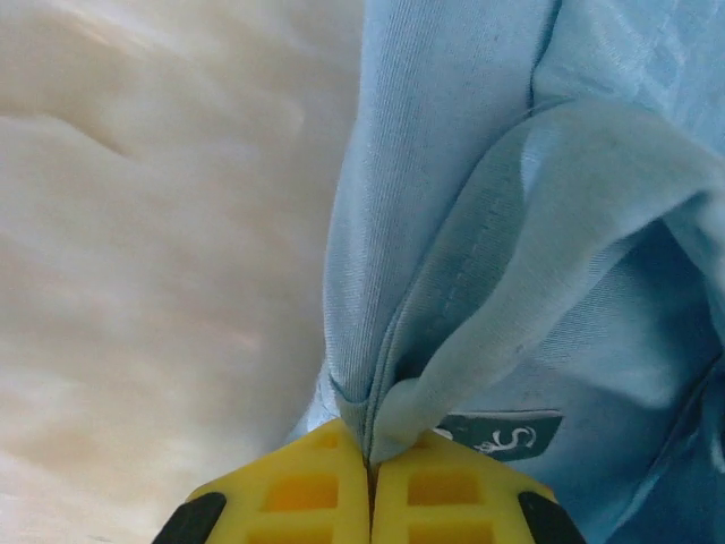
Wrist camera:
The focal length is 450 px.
**Question:** the depth at the surface at (101, 28)? Tell me briefly.
**Answer:** Roughly 102 millimetres from the viewpoint.

**Question:** What is the distance between the surface at (392, 133) and the surface at (101, 28), measured point to point? Answer in a sentence.
**Answer:** They're about 76 millimetres apart.

**Question:** Between the surface at (211, 426) and the surface at (11, 160), how far is it? Tell me briefly.
**Answer:** Roughly 98 millimetres in a straight line.

